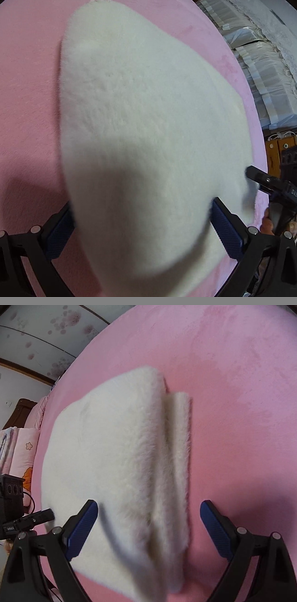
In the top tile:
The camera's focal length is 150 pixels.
Input: please estimate depth for the spot at [33, 113]
I need it in centimetres. Digits only.
Output: 11.6
Input: Would the spot at [258, 87] be more than 170 centimeters from the camera in this shot?
Output: no
Input: Depth estimate for the spot at [35, 87], please. I need it in centimetres. Digits only.
Output: 12.0
Input: Which has the larger depth value, the spot at [38, 95] or the spot at [17, 173]?
Output: spot at [38, 95]
